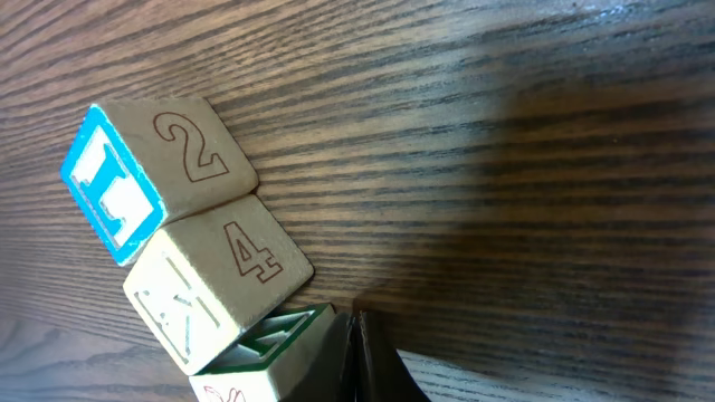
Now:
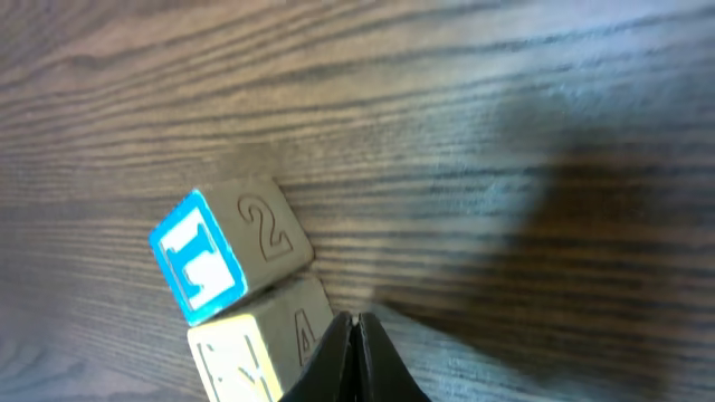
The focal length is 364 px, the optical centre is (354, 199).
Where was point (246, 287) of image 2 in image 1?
[165, 211]
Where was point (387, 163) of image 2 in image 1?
[323, 57]
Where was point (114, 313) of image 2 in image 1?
[75, 274]
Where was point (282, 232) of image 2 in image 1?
[214, 154]
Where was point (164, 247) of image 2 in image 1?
[77, 180]
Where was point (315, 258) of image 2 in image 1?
[260, 183]
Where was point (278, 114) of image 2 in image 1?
[199, 17]
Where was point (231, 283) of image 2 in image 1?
[150, 209]
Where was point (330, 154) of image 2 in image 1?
[260, 57]
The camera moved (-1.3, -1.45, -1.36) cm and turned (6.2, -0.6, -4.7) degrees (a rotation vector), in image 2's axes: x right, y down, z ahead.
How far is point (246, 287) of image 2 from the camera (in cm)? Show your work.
Match in image 1: (165, 211)
Lens distortion: small
Without the rotation = (165, 211) rotated by (-6.2, 0.6, 4.7) degrees = (167, 235)
Shift in x = 167 - 246 = -79 px
Pixels from centre = 167 - 354 = -187 px
Depth = (focal length * move right - pixels from centre * move ahead) / shift = (364 * (-1.3) - (-187) * (-1.36)) / (-79) = (-473.2 - 254.32) / (-79) = -727.52 / (-79) = 9.2 cm
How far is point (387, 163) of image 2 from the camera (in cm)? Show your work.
Match in image 1: (323, 57)
Lens distortion: small
Without the rotation = (323, 57) rotated by (-6.2, 0.6, 4.7) degrees = (338, 99)
Shift in y = 99 - 163 = -64 px
Pixels from centre = 99 - 199 = -100 px
Depth = (focal length * move down - pixels from centre * move ahead) / shift = (364 * (-1.45) - (-100) * (-1.36)) / (-64) = (-527.8 - 136) / (-64) = -663.8 / (-64) = 10.4 cm
